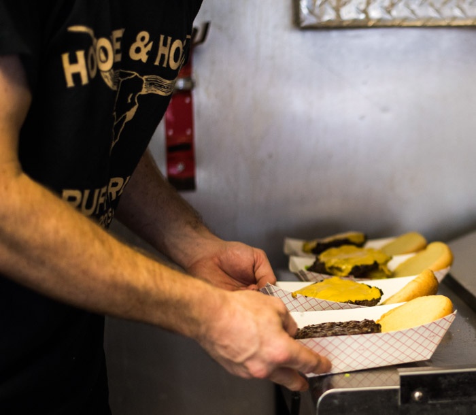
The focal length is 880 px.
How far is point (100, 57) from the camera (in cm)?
85.7
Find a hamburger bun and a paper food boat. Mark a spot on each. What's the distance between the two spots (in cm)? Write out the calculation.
Hamburger bun: pixel (415, 313), depth ~ 97.1 cm
Paper food boat: pixel (313, 276), depth ~ 121.0 cm
Difference in the image plane ~ 9.4 cm
Depth difference = 121.0 - 97.1 = 23.9 cm
Distance = sqrt(difference in the image plane**2 + depth difference**2) = sqrt(9.4**2 + 23.9**2) = 25.7 cm
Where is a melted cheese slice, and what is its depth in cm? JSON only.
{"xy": [340, 290], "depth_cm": 106.7}
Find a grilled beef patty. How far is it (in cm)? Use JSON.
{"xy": [338, 328], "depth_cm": 93.3}
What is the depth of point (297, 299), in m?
1.023
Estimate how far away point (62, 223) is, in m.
0.776
